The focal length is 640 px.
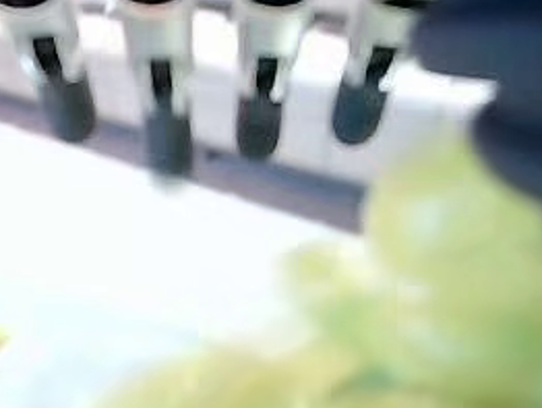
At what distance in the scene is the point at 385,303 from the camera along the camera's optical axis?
0.125 m

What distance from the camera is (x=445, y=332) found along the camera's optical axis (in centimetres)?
11.8

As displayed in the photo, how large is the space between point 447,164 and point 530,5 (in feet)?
0.195

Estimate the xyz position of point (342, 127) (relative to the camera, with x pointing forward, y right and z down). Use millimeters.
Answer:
(184, 19, -20)

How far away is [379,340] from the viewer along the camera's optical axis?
0.412 feet

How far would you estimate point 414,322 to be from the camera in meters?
0.122

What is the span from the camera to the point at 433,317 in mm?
119

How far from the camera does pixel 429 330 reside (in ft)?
0.394

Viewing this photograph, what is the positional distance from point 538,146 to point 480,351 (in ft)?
0.222

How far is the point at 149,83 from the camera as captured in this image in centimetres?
18.2

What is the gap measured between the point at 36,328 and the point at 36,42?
65.4 cm

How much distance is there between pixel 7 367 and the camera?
680 mm

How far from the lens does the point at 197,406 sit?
0.108m

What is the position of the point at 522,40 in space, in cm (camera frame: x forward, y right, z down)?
(5.7, 2.0, -1.3)

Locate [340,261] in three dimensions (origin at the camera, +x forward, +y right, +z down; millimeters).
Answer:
(133, 14, 12)
